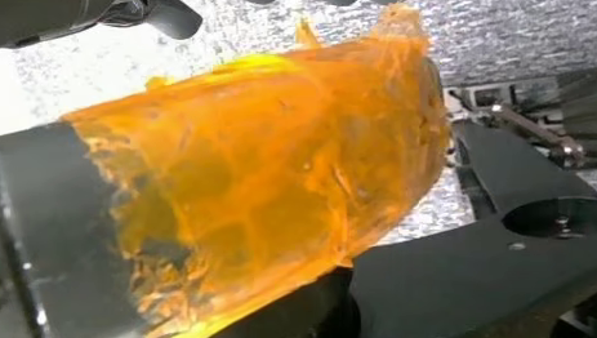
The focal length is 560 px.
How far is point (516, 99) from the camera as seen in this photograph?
54.4cm

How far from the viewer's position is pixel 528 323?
0.578 ft

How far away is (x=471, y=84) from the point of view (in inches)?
23.25

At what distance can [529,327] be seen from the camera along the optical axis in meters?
0.176

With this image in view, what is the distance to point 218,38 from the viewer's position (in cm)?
78.1

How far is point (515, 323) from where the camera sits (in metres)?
0.175
